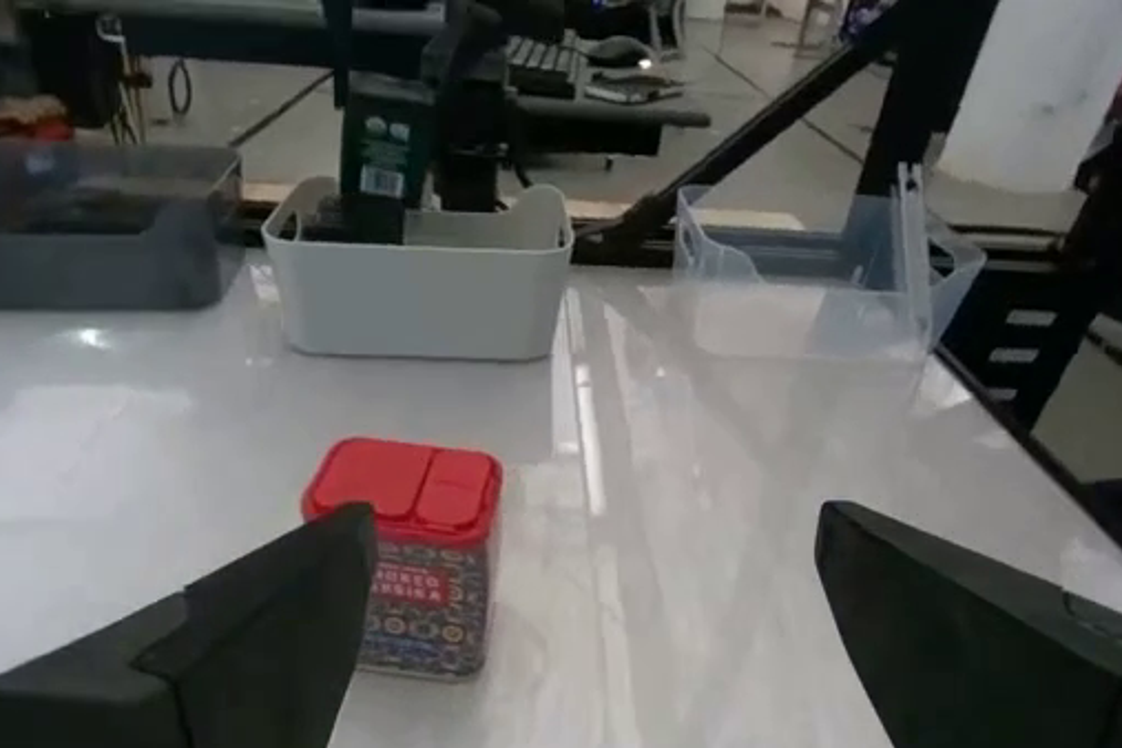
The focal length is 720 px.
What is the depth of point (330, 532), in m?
0.093
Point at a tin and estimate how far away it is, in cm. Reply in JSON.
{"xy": [401, 552], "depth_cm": 23.9}
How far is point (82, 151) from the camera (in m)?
0.567
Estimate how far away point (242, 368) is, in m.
0.453
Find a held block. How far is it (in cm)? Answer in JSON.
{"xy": [383, 136], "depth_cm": 46.7}
